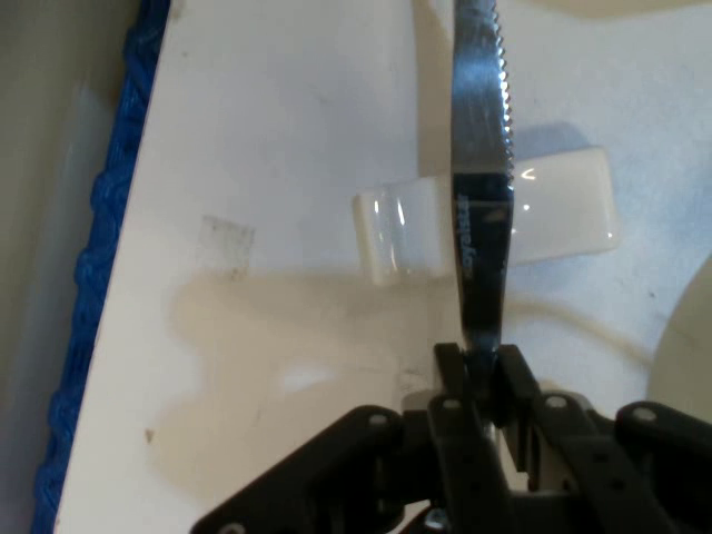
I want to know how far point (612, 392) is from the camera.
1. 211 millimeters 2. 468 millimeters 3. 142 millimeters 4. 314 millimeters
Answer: 1
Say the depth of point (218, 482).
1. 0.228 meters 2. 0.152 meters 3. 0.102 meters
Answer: 1
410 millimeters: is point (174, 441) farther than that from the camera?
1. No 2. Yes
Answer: 1
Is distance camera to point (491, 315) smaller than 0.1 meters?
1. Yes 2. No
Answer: 2
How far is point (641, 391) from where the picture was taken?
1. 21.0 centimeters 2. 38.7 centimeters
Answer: 1
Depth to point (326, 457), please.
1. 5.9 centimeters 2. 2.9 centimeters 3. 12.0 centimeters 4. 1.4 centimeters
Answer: 3
